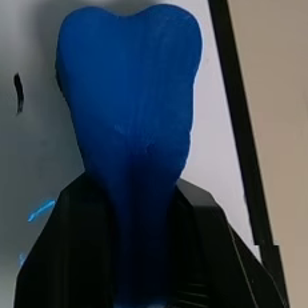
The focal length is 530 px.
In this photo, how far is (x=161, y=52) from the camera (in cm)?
12.4

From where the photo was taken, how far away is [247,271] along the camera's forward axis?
0.096 metres

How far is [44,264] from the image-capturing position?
9.0 centimetres

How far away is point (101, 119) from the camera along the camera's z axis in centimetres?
12.2

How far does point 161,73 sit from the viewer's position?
123mm

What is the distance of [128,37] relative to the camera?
12.6 cm

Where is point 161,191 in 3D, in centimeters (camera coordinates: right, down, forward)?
(0.2, 0.8, 11.9)

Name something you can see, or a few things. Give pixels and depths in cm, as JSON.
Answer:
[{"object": "blue eraser", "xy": [131, 123], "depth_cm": 12.1}]

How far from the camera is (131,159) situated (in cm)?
12.0

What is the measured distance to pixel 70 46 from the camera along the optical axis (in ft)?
0.419
